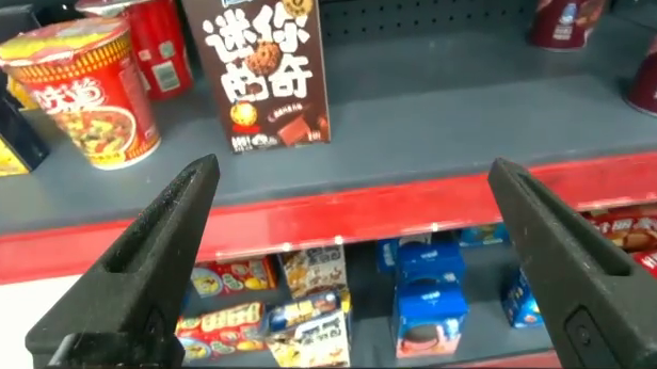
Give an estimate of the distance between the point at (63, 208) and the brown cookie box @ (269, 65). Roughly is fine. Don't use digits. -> Twenty centimetres.
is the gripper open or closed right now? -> open
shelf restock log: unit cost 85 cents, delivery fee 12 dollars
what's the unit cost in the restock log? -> 85 cents
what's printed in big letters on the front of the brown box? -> white chinese characters
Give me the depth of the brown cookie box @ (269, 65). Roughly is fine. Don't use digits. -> Twenty-six centimetres.
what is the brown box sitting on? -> the brown box is on the grey upper shelf with the red front edge.
